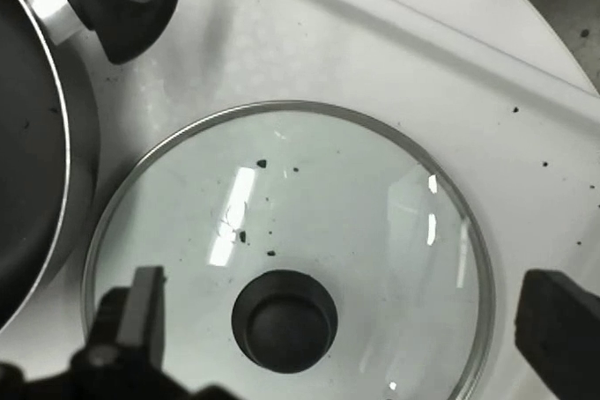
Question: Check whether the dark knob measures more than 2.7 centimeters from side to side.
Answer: Yes

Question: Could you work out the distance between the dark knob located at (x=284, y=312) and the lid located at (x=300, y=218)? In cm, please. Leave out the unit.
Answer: 6.1

